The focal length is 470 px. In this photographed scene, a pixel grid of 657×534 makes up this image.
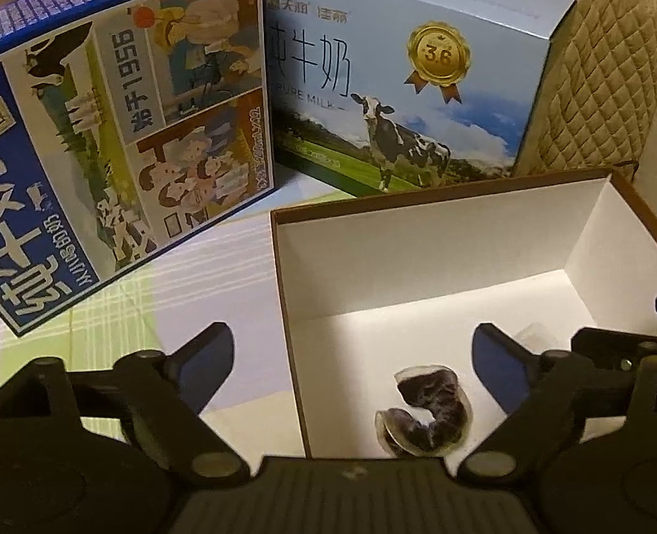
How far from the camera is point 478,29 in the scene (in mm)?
257

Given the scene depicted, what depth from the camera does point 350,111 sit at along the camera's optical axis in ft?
1.204

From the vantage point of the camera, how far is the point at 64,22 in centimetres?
21.2

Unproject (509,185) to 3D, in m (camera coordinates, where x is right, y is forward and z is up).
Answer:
(0.115, 0.280, 0.050)

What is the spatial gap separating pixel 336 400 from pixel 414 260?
0.109m

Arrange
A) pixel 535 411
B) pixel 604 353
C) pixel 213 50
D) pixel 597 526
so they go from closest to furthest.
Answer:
pixel 597 526
pixel 535 411
pixel 604 353
pixel 213 50

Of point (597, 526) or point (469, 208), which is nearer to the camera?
point (597, 526)

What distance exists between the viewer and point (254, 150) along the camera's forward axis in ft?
1.267

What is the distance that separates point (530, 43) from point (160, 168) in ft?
0.894

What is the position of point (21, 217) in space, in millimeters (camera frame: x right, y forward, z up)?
(-212, 273, 28)

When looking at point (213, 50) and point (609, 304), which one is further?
point (609, 304)

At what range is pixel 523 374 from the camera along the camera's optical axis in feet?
0.364

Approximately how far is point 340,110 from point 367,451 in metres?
0.262

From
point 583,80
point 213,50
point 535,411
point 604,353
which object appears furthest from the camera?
point 583,80

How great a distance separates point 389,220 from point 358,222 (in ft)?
0.062

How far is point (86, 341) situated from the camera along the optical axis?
33.5 cm

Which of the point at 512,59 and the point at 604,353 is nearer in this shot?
the point at 604,353

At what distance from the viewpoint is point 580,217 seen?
12.66 inches

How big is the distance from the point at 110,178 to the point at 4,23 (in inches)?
5.33

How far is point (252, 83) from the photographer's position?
33.8 cm

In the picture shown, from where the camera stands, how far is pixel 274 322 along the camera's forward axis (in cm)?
35.2

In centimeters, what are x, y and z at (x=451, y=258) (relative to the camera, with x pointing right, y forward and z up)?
(8.6, 32.3, 0.5)

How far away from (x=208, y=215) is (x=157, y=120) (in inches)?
4.42
